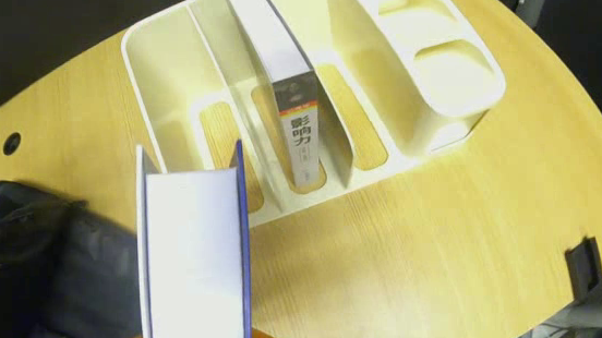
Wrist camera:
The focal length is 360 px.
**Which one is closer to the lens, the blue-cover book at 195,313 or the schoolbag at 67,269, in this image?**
Between the blue-cover book at 195,313 and the schoolbag at 67,269, the one that comes first in depth is the blue-cover book.

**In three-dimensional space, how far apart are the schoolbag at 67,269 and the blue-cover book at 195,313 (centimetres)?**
The distance of the schoolbag at 67,269 from the blue-cover book at 195,313 is about 43.2 cm.

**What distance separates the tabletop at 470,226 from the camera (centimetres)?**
The camera sees the tabletop at 470,226 at a depth of 39.6 cm.

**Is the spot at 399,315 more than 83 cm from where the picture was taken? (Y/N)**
N.

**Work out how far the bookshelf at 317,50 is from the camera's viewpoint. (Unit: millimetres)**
The distance between the lens and the bookshelf at 317,50 is 473 mm.

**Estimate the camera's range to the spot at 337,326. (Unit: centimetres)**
The camera is separated from the spot at 337,326 by 37.1 cm.

